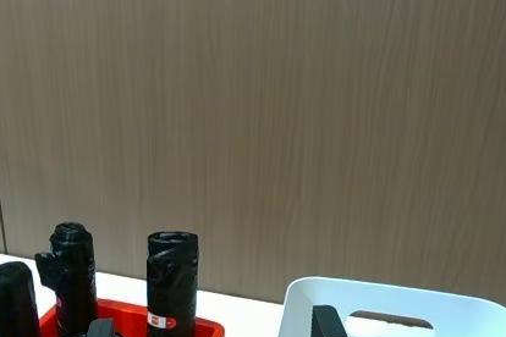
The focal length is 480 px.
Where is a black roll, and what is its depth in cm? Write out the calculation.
Pixel: (171, 266)
Edges: (148, 319), (193, 319)
Span in pixels = 193 − 148 = 45 px
Physical span ≈ 4.1 cm
Distance = focal length × physical span ÷ span in pixels = 480 × 4.1 ÷ 45 = 43.7 cm
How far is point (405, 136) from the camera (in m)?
0.52
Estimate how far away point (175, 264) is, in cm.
41.4
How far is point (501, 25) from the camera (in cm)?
46.2
